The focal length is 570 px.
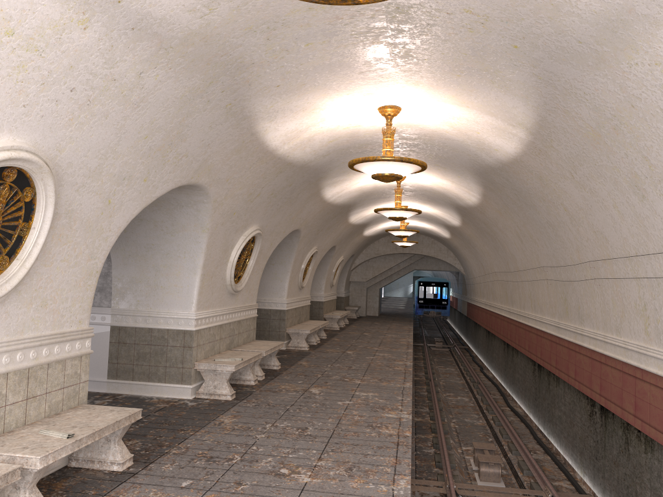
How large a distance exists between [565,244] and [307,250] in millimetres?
7762

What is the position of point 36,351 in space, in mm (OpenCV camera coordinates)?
(-2458, 861, 4786)

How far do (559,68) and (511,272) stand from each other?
383 inches

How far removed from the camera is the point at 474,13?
4492 millimetres

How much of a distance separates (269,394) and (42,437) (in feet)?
15.1

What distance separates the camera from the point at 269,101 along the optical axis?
6.23m

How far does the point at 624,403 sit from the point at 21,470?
6.22m

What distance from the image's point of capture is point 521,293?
13.1m

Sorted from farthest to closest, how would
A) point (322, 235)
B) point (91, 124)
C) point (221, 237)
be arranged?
point (322, 235), point (221, 237), point (91, 124)

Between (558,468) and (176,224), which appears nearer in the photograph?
(176,224)

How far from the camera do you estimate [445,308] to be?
3614 cm

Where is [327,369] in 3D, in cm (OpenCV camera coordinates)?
(-8, 239, 1129)

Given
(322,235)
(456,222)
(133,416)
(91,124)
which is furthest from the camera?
(456,222)

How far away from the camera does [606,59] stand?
416 centimetres

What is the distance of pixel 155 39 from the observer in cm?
419

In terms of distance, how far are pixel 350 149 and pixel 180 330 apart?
3.86 m

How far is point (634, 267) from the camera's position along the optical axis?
6.18 metres

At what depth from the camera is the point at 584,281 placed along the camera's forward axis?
8.09 meters

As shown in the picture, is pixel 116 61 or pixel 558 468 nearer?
pixel 116 61

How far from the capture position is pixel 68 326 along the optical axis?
523 centimetres

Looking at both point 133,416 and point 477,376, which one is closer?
point 133,416

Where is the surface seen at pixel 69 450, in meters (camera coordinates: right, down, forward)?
(-1.95, 1.51, 4.27)

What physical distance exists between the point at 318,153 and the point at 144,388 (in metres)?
4.35
